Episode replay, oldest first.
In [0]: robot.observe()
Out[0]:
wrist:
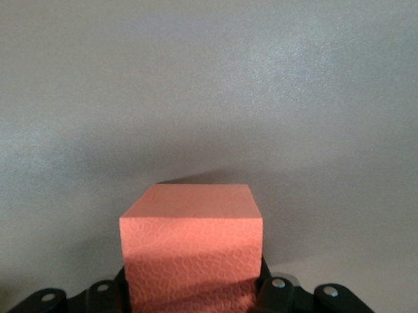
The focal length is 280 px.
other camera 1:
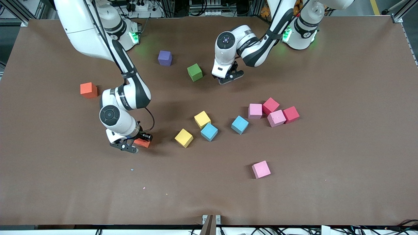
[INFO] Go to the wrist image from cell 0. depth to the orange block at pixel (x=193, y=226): 111 millimeters
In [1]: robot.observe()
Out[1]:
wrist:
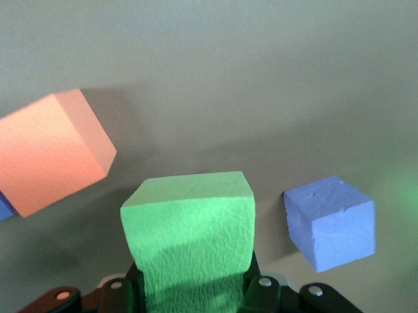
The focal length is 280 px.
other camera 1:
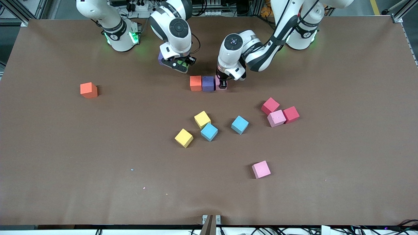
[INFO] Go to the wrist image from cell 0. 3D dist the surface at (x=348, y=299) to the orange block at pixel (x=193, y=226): 63 millimeters
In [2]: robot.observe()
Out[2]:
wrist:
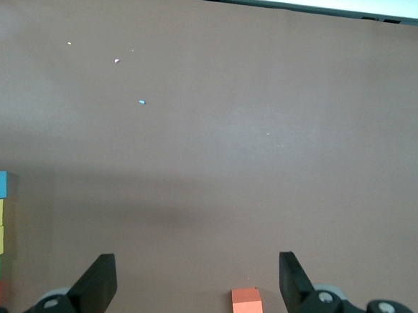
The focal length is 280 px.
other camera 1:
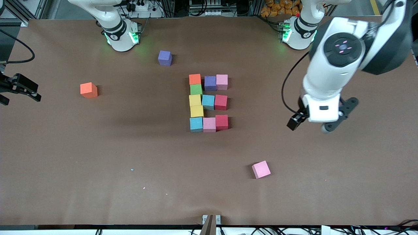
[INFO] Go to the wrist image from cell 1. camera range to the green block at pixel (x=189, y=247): 125 millimeters
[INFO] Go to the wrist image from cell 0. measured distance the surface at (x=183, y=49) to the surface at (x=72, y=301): 135 millimeters
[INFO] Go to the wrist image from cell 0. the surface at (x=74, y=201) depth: 175 millimeters
